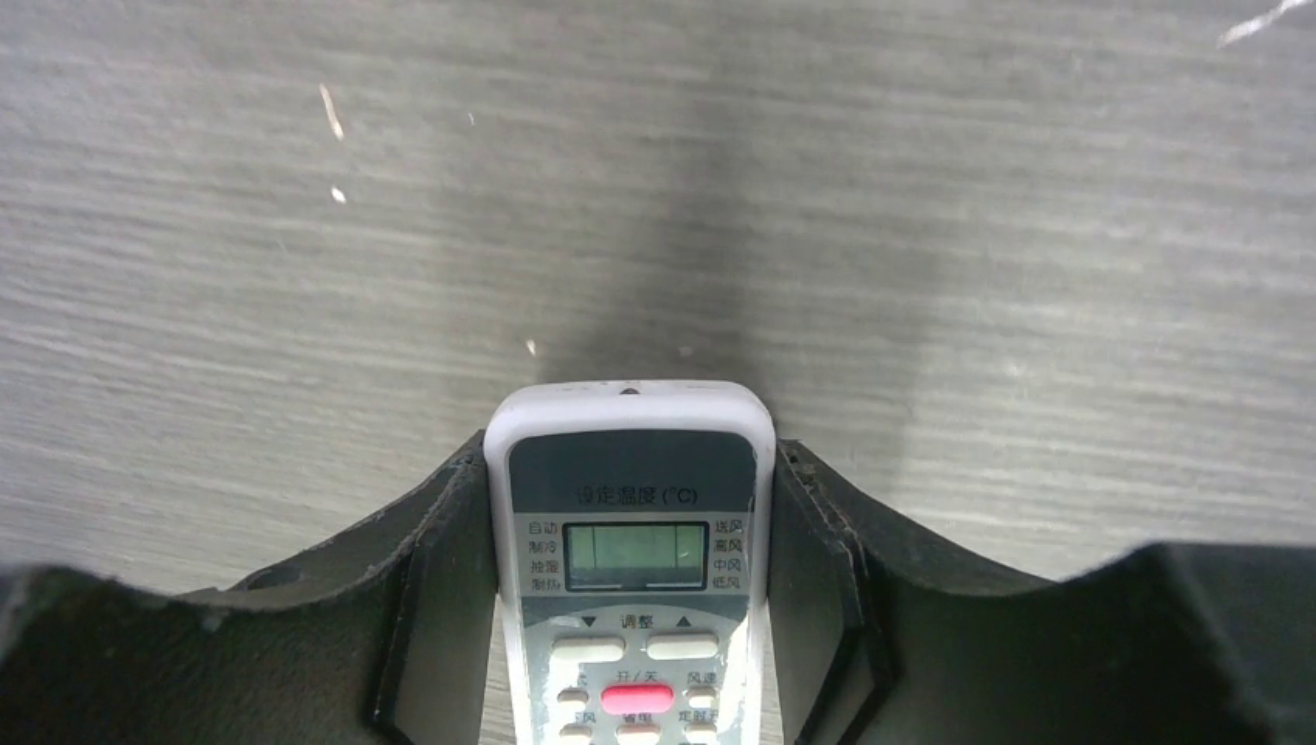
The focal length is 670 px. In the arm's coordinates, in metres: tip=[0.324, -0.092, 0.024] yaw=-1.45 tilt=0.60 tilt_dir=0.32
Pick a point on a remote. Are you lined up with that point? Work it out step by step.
Remote: pixel (630, 512)
Going straight down, the gripper lands at: (643, 456)
Gap right in the image ≈ 0.001 m
Gap up in the image ≈ 0.001 m
Image right, in the arm's axes = (cos(yaw), sin(yaw)) = (cos(-1.45), sin(-1.45)) = (0.121, -0.993)
Image up, in the arm's axes = (-sin(yaw), cos(yaw)) = (0.993, 0.121)
Move = gap right · image right + gap up · image up = 0.001 · (0.121, -0.993) + 0.001 · (0.993, 0.121) = (0.001, -0.001) m
New position = tip + move = (0.324, -0.092) + (0.001, -0.001) = (0.325, -0.093) m
Length of the move = √(0.001² + (-0.001)²) = 0.001 m
Lined up (within 0.02 m)? 0.001 < 0.02, so yes
